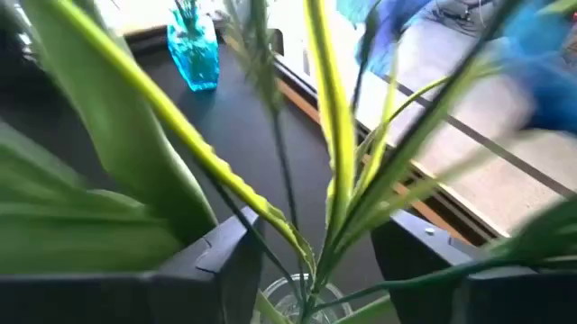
> Side offset from my fingertips to the stem at column 457, row 271?
Close to 2.2 cm right.
> Which direction, left or right, aligns the end effector with the blue vase at column 193, row 43?
For the blue vase at column 193, row 43, it's left.
> Need the vertical delta between the gripper's pointing axis and the blue vase at column 193, row 43 in end-effector coordinates.
Move 6.8 cm up.
